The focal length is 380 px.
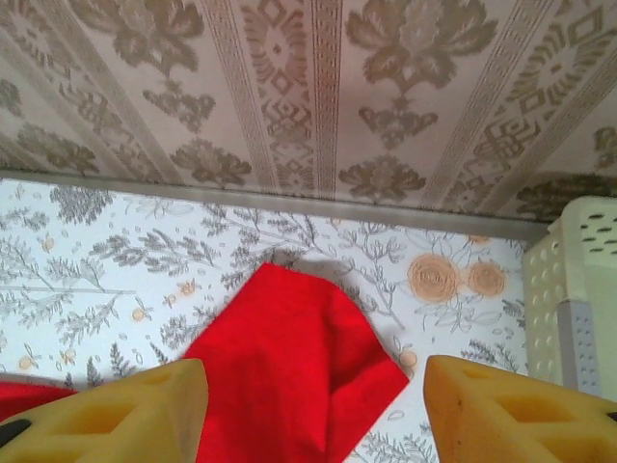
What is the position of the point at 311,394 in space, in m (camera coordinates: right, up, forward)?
(0.000, -0.111, 0.255)

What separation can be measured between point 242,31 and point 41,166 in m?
0.283

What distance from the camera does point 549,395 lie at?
0.228 feet

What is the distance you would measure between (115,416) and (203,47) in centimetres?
18.9

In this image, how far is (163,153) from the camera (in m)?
0.308

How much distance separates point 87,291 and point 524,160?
1.127ft

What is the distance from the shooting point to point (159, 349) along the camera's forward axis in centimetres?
28.2

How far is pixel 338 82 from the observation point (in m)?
0.213

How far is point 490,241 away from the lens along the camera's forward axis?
30.2 cm

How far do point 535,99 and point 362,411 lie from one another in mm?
218

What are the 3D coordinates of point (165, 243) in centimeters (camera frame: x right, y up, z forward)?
(-12.2, -1.0, 31.4)

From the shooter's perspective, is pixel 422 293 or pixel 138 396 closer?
pixel 138 396

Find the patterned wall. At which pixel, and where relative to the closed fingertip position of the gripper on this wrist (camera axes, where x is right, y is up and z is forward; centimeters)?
(318, 87), offset (0.3, 11.9, 12.5)

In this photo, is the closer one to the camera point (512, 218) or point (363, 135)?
point (363, 135)

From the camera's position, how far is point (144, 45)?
0.677ft

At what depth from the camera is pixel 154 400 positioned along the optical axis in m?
0.069

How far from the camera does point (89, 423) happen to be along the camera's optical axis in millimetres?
70

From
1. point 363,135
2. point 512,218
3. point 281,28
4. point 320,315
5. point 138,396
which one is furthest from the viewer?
point 512,218
